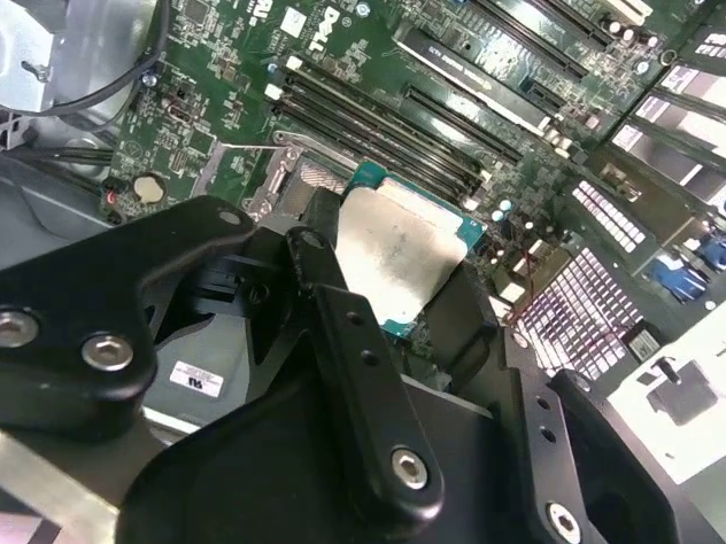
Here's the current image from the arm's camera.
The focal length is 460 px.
(1) which is deeper the spot at [138, 438] or the spot at [450, 372]
Solution: spot at [450, 372]
(2) how far apart the spot at [450, 464] and the spot at [138, 438]
In centimeters, please. No need to be exact.
Solution: 5
(3) Which one's nearer, the spot at [237, 124] or the spot at [333, 383]?
Solution: spot at [333, 383]
